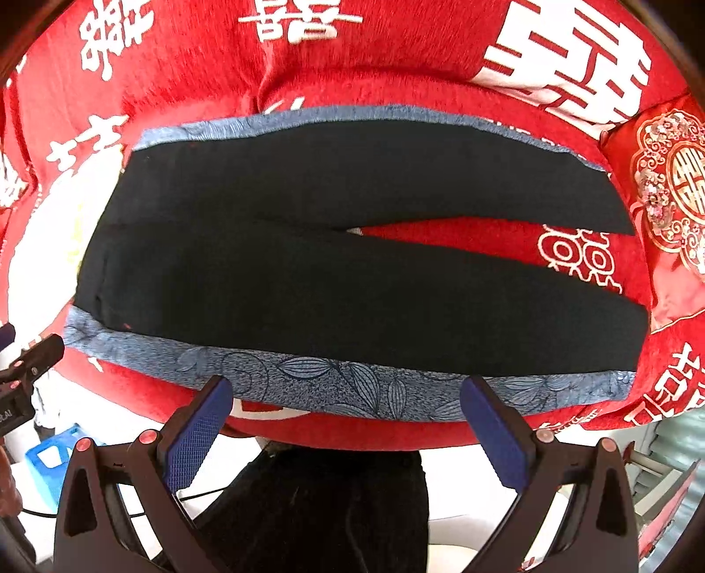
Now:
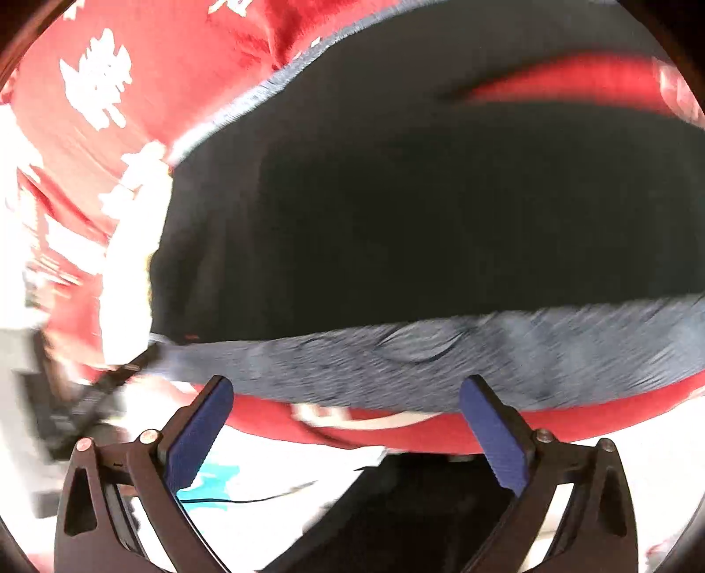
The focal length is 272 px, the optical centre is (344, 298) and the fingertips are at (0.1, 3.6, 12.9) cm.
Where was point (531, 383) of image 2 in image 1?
[366, 402]
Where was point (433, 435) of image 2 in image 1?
[300, 429]
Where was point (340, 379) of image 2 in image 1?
[249, 381]
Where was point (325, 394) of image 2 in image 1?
[236, 390]
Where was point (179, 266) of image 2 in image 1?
[121, 256]
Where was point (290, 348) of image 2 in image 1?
[219, 355]
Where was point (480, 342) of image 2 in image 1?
[340, 373]
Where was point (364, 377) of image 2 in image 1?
[267, 382]
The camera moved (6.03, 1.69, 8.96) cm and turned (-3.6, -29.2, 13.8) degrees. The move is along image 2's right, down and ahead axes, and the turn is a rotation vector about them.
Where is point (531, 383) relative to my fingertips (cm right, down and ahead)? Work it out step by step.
In image 1: (366, 402)
Lens distortion: too large to triangulate
Depth by eye ≈ 11.2 cm
Right of the camera ≈ 9.7 cm
Down from the camera ≈ 4.4 cm
From the fingertips = (right, down, depth) - fingertips = (9.7, 4.4, 11.2) - (0.1, 3.6, 12.9) = (9.6, 0.8, -1.7) cm
Is that point where the fingertips would close? no
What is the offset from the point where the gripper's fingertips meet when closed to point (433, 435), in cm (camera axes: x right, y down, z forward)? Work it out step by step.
In image 1: (300, 429)
Lens distortion: too large to triangulate
Depth by eye ≈ 18.0 cm
Right of the camera ≈ 6.7 cm
Down from the camera ≈ 10.4 cm
From the fingertips = (right, down, depth) - fingertips = (6.7, 10.4, 18.0) - (0.1, 3.6, 12.9) = (6.6, 6.8, 5.1) cm
Is that point where the fingertips would close? no
